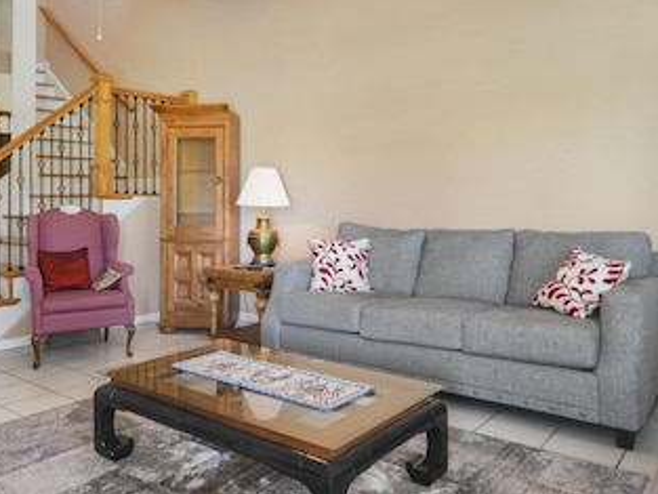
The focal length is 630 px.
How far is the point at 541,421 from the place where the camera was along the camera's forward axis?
11.1ft

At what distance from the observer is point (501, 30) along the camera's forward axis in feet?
13.3

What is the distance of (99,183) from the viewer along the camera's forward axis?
499 centimetres

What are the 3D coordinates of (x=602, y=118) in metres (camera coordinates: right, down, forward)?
(1.62, -0.78, 3.79)

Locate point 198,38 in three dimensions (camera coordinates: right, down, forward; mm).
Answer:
(-1202, -1916, 5529)

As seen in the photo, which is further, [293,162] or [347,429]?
[293,162]

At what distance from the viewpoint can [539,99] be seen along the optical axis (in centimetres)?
397

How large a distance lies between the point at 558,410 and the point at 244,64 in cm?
358

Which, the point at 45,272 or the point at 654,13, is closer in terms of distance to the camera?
the point at 654,13

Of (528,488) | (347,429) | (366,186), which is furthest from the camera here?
(366,186)

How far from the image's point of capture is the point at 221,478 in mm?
2645

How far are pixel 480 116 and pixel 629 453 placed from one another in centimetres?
214

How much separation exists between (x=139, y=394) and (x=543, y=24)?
3.19 m

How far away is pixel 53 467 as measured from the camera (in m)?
2.70

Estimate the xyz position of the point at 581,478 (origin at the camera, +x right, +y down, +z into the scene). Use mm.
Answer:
(1010, 915, 2758)

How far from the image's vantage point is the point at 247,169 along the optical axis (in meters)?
5.29

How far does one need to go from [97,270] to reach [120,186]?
1.49 meters

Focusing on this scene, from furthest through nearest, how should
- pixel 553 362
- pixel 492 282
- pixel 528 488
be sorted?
pixel 492 282
pixel 553 362
pixel 528 488

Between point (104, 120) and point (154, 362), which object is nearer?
point (154, 362)

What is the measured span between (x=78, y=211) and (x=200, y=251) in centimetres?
102

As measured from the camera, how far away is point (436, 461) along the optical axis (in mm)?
2672

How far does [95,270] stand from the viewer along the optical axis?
183 inches

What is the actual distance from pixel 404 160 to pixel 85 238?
2.45 metres
